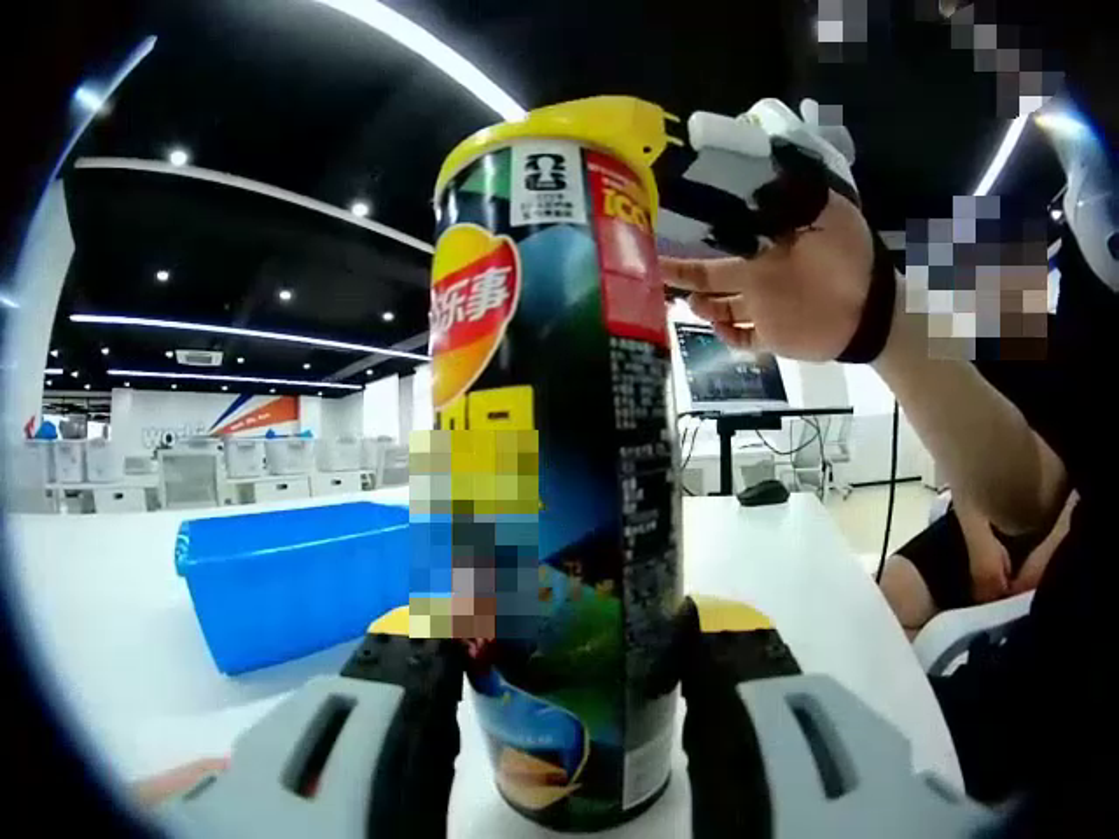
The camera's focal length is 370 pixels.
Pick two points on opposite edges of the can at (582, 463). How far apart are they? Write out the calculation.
Actual size ≈ 4.8 cm
Edge pixels: (453, 466), (677, 462)
Size in pixels = √((677 - 453)² + (466 - 462)²) = 224 px
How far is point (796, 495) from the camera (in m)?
0.559
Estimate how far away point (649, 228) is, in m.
0.086
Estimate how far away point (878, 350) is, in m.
0.146
